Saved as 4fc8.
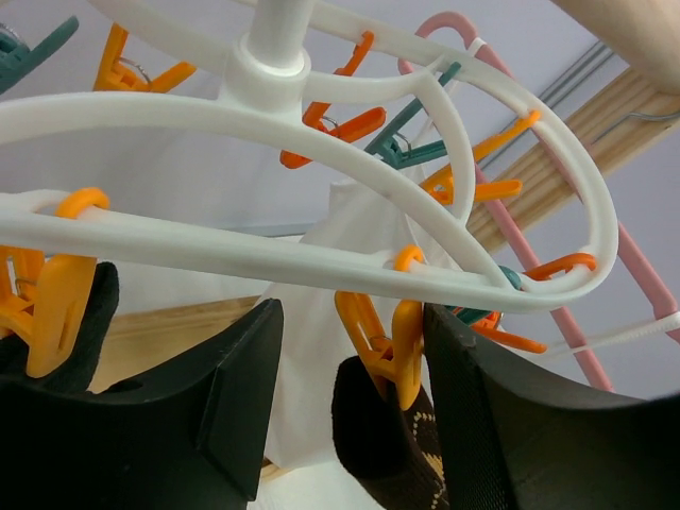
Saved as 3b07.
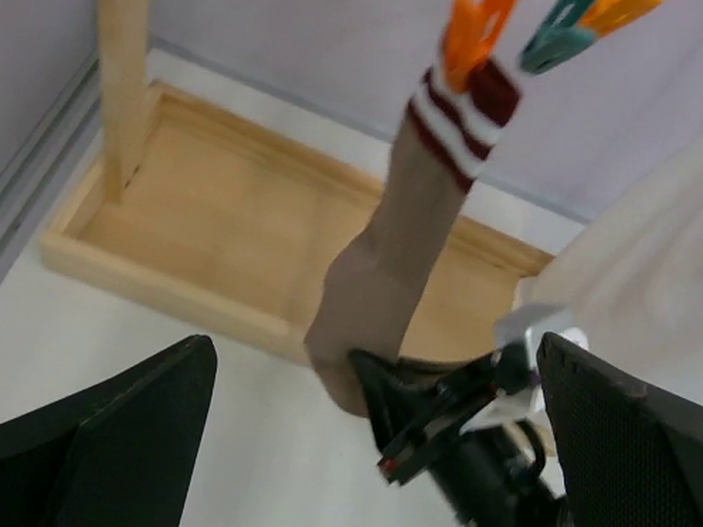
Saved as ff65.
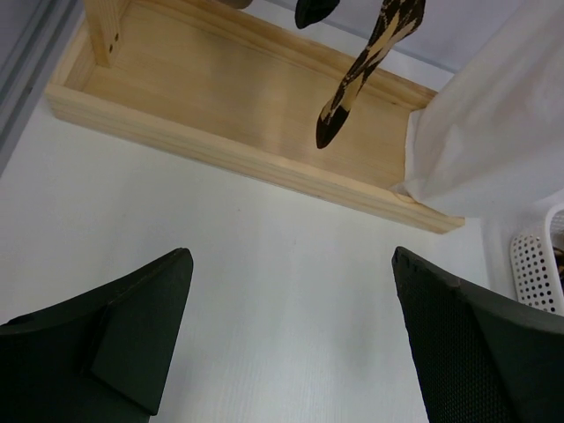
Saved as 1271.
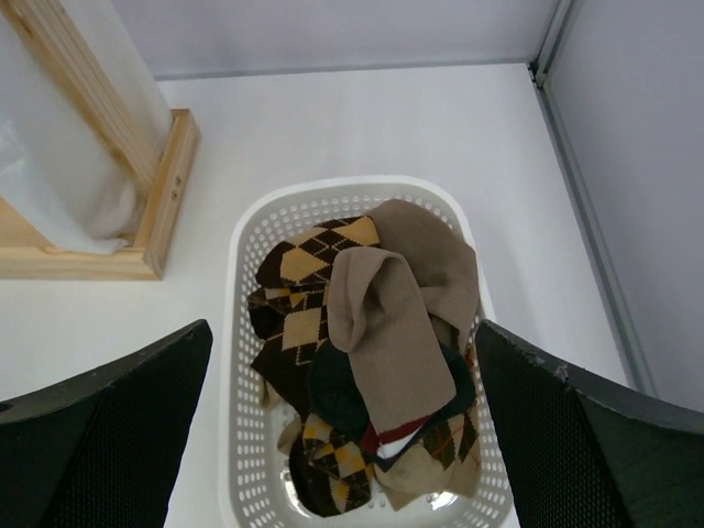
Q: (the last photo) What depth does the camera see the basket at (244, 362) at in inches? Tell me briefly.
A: Roughly 15.8 inches.
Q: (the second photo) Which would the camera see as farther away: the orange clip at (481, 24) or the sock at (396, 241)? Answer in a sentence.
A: The sock lies farther out.
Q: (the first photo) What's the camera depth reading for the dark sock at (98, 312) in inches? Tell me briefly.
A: Roughly 5.2 inches from the viewpoint.
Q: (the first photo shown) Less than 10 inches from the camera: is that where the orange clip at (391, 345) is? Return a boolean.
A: True
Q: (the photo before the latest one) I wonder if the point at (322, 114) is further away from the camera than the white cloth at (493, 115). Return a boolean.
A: False
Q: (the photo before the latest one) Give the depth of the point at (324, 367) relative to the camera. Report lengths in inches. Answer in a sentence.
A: It's 16.5 inches away.
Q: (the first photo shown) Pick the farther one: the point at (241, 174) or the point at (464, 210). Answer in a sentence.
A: The point at (241, 174) is more distant.
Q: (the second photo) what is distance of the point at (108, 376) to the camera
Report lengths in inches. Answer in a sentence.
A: I'd say 19.9 inches.
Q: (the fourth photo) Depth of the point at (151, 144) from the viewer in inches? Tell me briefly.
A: 20.3 inches from the camera.
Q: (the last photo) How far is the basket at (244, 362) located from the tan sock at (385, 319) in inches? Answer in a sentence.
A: It's about 5.5 inches.
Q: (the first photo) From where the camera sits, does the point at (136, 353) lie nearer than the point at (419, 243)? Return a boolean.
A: False
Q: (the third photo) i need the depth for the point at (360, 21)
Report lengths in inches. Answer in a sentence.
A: I'd estimate 25.5 inches.
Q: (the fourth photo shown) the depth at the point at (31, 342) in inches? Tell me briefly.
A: About 19.1 inches.
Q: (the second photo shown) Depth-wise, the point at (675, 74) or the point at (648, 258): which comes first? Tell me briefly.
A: The point at (648, 258).
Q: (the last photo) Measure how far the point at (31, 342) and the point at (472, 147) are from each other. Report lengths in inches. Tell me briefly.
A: ~23.5 inches
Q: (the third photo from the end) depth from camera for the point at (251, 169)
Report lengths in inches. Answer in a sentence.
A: That's 26.2 inches.
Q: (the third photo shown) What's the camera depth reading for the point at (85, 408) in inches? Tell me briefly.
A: Estimated at 3.1 inches.
